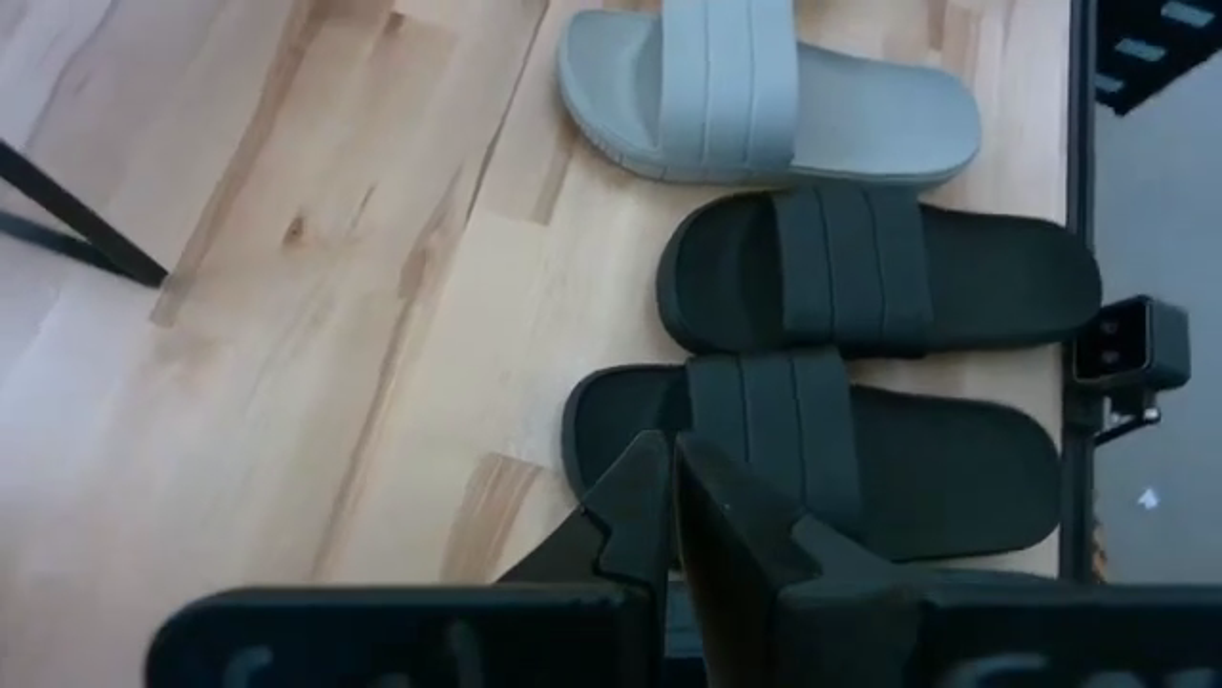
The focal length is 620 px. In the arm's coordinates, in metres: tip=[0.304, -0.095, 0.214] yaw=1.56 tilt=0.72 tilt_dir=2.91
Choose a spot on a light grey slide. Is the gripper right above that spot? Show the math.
Light grey slide: pixel (711, 102)
Spot straight below the gripper: (560, 533)
Offset right in the image ≈ 0.067 m
Offset up in the image ≈ 0.213 m
Image right, in the arm's axes = (cos(yaw), sin(yaw)) = (cos(1.56), sin(1.56)) = (0.011, 1.000)
Image up, in the arm's axes = (-sin(yaw), cos(yaw)) = (-1.000, 0.011)
Move = offset right · image right + offset up · image up = 0.067 · (0.011, 1.000) + 0.213 · (-1.000, 0.011) = (-0.212, 0.069) m
New position = tip + move = (0.304, -0.095) + (-0.212, 0.069) = (0.092, -0.026) m
Length of the move = √((-0.212)² + 0.069²) = 0.223 m
Lined up (within 0.02 m)? 0.223 ≥ 0.02, so no
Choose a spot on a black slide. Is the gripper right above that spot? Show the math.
Black slide: pixel (863, 270)
Spot straight below the gripper: (560, 533)
Offset right in the image ≈ 0.139 m
Offset up in the image ≈ 0.121 m
Image right, in the arm's axes = (cos(yaw), sin(yaw)) = (cos(1.56), sin(1.56)) = (0.011, 1.000)
Image up, in the arm's axes = (-sin(yaw), cos(yaw)) = (-1.000, 0.011)
Move = offset right · image right + offset up · image up = 0.139 · (0.011, 1.000) + 0.121 · (-1.000, 0.011) = (-0.119, 0.140) m
New position = tip + move = (0.304, -0.095) + (-0.119, 0.140) = (0.185, 0.045) m
Length of the move = √((-0.119)² + 0.140²) = 0.184 m
Lined up (within 0.02 m)? 0.184 ≥ 0.02, so no
